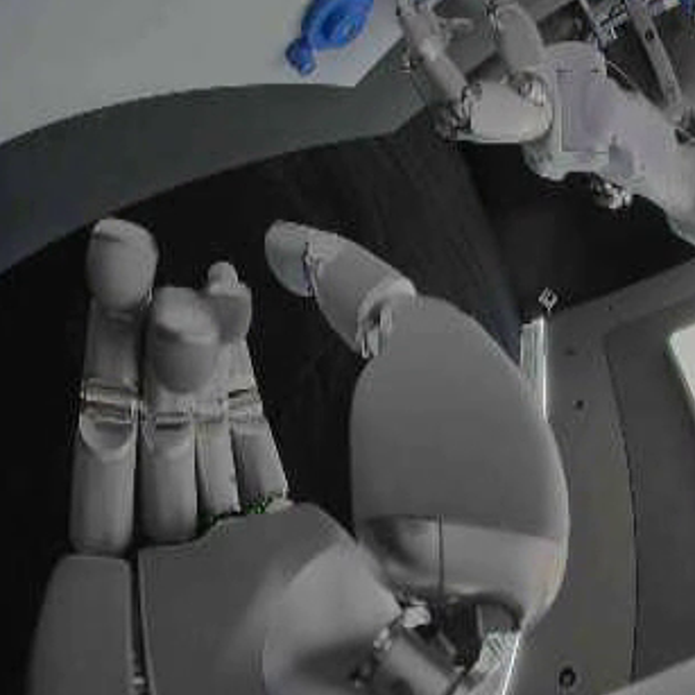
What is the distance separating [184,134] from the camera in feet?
0.709

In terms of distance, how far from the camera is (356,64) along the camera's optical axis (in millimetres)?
288

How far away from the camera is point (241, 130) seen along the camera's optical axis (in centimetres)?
28.3

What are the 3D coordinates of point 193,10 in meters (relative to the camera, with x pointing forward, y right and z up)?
(0.107, -0.075, 0.145)

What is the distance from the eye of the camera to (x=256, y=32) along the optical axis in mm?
156

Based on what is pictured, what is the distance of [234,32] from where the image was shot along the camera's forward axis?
14.3 cm

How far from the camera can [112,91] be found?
4.41 inches

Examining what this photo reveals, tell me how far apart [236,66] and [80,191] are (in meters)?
0.148

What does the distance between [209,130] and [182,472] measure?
26.8 cm

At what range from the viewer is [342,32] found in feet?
0.612

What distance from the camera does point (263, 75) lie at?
8.19 inches

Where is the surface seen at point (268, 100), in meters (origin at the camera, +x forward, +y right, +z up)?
(0.263, -0.074, 0.203)

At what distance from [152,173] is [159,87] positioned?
111 millimetres

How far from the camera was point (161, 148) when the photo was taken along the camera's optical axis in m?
0.208

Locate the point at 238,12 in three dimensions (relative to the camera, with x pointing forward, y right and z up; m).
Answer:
(0.129, -0.057, 0.161)

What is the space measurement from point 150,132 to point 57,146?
7.9 cm
